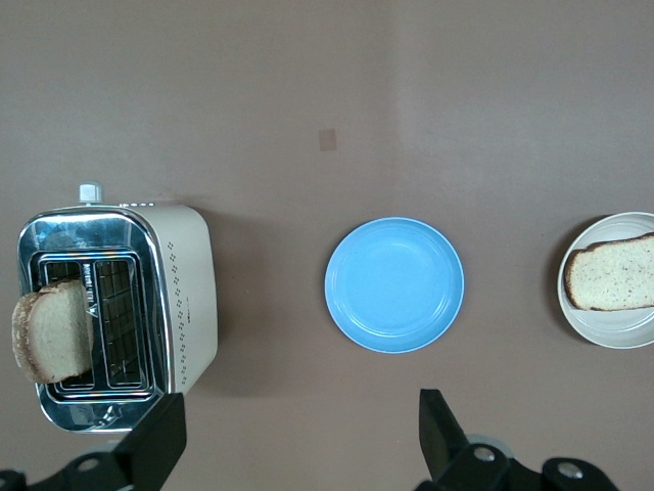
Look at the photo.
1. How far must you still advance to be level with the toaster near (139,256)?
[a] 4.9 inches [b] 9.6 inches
b
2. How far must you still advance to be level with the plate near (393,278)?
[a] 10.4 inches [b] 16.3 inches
b
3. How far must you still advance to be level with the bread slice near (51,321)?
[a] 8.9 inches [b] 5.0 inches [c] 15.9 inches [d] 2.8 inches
a
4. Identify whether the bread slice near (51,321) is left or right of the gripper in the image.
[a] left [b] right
a
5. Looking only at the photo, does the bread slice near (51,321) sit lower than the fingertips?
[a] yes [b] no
b
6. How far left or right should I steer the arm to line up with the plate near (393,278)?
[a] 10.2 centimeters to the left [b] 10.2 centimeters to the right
b
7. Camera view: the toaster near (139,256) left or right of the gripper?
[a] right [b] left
b
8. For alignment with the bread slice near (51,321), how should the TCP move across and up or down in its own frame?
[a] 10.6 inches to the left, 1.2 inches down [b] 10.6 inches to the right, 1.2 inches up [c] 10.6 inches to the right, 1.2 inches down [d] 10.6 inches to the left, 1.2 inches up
a
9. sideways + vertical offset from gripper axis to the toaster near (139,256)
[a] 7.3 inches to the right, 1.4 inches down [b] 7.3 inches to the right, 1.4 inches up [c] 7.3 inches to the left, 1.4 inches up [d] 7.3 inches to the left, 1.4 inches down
c
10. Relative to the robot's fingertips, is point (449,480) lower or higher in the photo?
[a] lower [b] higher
a
